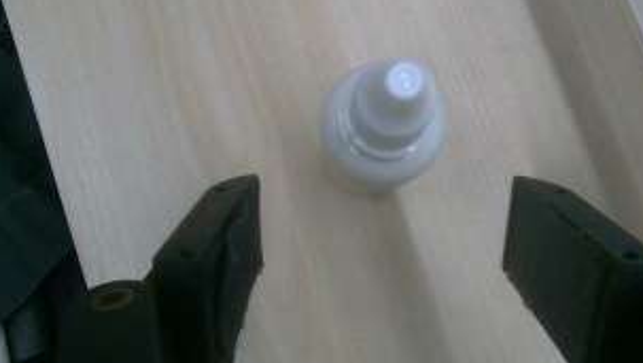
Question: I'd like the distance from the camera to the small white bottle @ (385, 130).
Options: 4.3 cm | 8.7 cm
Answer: 8.7 cm

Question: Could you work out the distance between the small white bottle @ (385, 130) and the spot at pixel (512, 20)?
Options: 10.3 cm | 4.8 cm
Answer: 10.3 cm

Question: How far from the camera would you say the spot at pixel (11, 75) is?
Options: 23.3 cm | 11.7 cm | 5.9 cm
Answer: 23.3 cm

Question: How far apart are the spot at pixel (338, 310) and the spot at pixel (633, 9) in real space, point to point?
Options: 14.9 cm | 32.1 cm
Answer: 14.9 cm

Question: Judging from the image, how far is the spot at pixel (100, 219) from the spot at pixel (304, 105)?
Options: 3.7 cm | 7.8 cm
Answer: 7.8 cm

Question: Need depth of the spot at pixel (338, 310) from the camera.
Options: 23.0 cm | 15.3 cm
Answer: 15.3 cm

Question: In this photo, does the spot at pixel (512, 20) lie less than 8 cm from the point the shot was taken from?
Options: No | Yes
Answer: No

